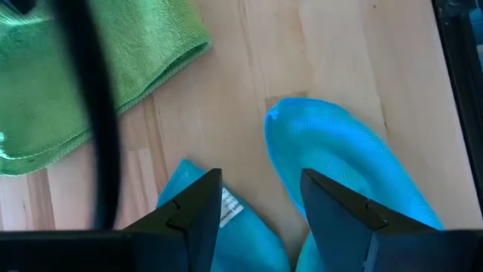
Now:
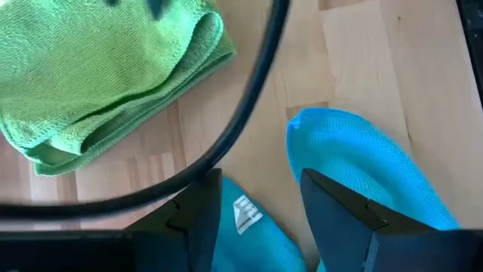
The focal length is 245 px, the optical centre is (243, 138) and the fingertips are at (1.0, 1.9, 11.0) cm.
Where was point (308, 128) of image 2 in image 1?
[286, 119]
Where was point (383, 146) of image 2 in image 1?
[361, 134]
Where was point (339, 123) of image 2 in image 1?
[317, 113]
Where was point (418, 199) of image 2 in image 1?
[394, 185]
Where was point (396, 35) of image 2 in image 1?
[370, 23]
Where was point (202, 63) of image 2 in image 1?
[177, 55]
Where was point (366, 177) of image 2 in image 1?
[344, 166]
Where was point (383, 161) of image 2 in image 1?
[361, 149]
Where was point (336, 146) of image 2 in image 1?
[316, 136]
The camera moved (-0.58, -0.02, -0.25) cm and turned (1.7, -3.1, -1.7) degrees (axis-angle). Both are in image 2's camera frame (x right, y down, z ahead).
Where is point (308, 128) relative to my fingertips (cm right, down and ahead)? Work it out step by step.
Match in image 1: (286, 119)
Lens distortion: small
Without the rotation = (286, 119) rotated by (-1.7, 3.1, 1.7) degrees = (300, 128)
Shift in x = 300 − 308 = -8 px, too small to triangulate
Estimated depth ≈ 16.2 cm
Right of the camera = (x − centre x) × depth ÷ focal length = (308 − 243) × 16.2 ÷ 245 = 4.3 cm
Down from the camera = (y − centre y) × depth ÷ focal length = (128 − 138) × 16.2 ÷ 245 = -0.7 cm
Offset = (right, down, depth) − fingertips = (4.3, -0.7, 16.2) − (1.0, 1.9, 11.0) = (3.3, -2.6, 5.2) cm
Is that point where the fingertips would close? no
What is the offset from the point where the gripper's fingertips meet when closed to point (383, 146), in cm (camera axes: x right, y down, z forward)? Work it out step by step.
Match in image 1: (361, 134)
Lens distortion: small
Without the rotation = (361, 134) rotated by (-1.7, 3.1, 1.7) degrees = (378, 145)
Shift in x = 378 − 383 = -5 px, too small to triangulate
Estimated depth ≈ 15.5 cm
Right of the camera = (x − centre x) × depth ÷ focal length = (383 − 243) × 15.5 ÷ 245 = 8.9 cm
Down from the camera = (y − centre y) × depth ÷ focal length = (146 − 138) × 15.5 ÷ 245 = 0.5 cm
Offset = (right, down, depth) − fingertips = (8.9, 0.5, 15.5) − (1.0, 1.9, 11.0) = (7.9, -1.4, 4.5) cm
Is that point where the fingertips would close? no
